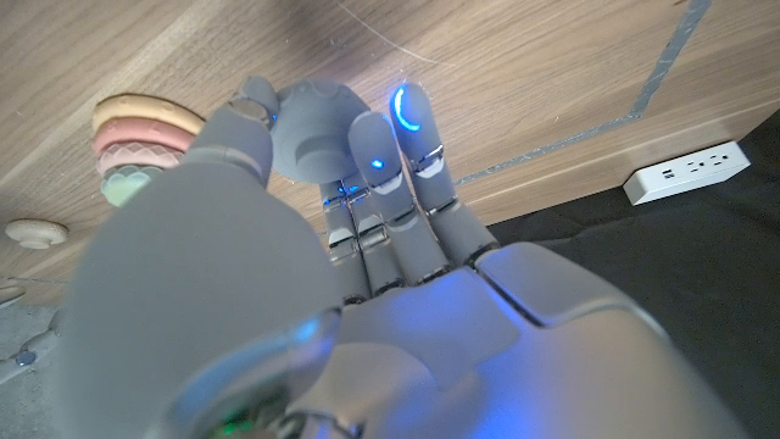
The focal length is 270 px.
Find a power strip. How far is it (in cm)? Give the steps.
Pixel: (708, 166)
Endpoints: (681, 157), (690, 189)
Apparent size = sqrt((690 - 681)^2 + (189 - 157)^2) = 33 px
Real size: about 5.5 cm
Depth = focal length * real size / apparent size = 270 * 5.5 / 33 = 45.0 cm
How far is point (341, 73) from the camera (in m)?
0.23
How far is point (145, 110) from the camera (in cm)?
22.1
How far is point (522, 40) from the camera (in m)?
0.23
